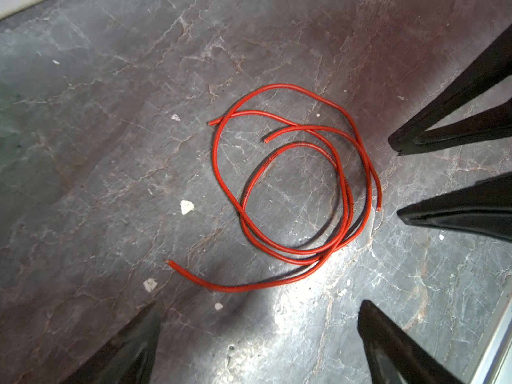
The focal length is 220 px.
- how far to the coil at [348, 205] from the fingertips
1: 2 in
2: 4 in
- 2
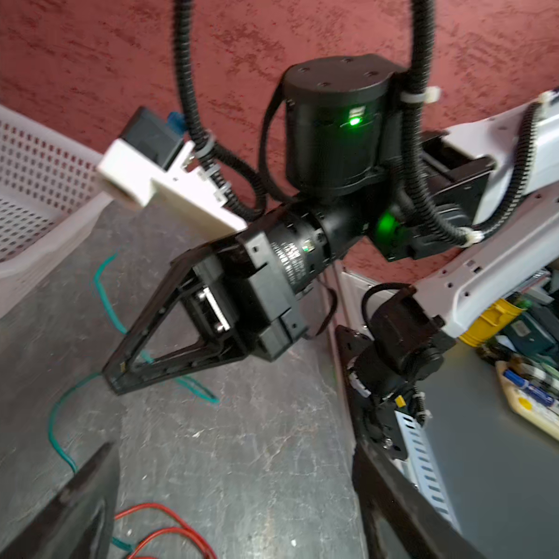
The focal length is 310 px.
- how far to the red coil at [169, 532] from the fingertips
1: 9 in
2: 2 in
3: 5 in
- 1
